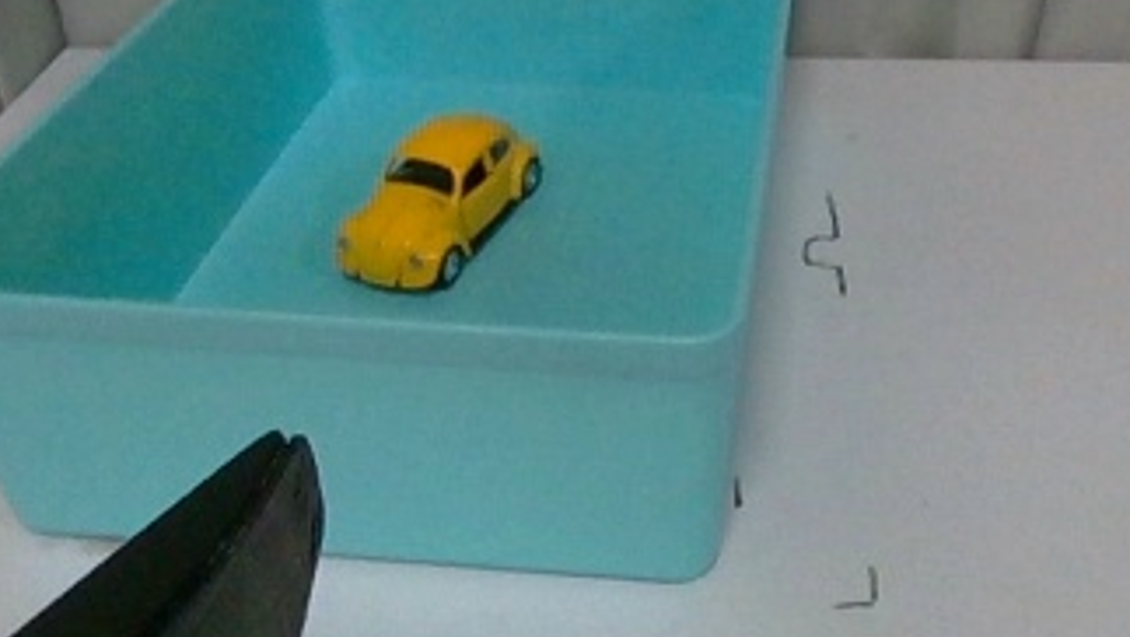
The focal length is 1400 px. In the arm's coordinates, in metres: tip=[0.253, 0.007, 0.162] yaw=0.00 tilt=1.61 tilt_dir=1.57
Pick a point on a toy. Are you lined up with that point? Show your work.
Toy: pixel (467, 166)
Spot straight below the gripper: below the image
Error right in the image ≈ -0.104 m
Error up in the image ≈ 0.382 m
Image right, in the arm's axes = (cos(yaw), sin(yaw)) = (cos(0.00), sin(0.00)) = (1.000, 0.000)
Image up, in the arm's axes = (-sin(yaw), cos(yaw)) = (0.000, 1.000)
Move = error right * image right + error up * image up = -0.104 * (1.000, 0.000) + 0.382 * (0.000, 1.000) = (-0.104, 0.382) m
New position = tip + move = (0.253, 0.007) + (-0.104, 0.382) = (0.149, 0.389) m
Distance to move = sqrt((-0.104)^2 + 0.382^2) = 0.396 m
Lined up (within 0.02 m)? 0.396 >= 0.02, so no
